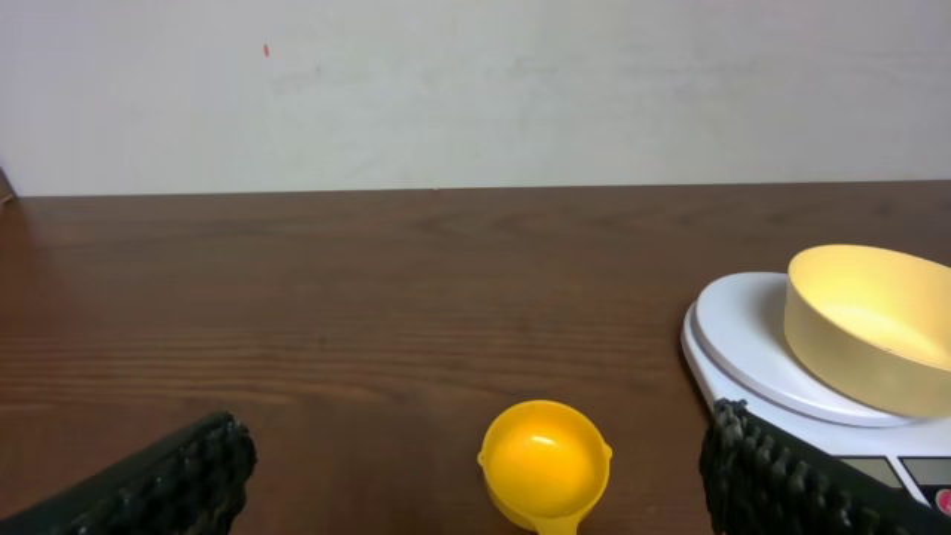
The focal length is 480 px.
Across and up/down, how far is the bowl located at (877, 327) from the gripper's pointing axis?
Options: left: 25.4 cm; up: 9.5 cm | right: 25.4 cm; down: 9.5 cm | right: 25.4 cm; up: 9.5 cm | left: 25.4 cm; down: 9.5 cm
right: 25.4 cm; down: 9.5 cm
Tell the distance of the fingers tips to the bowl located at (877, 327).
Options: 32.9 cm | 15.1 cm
32.9 cm
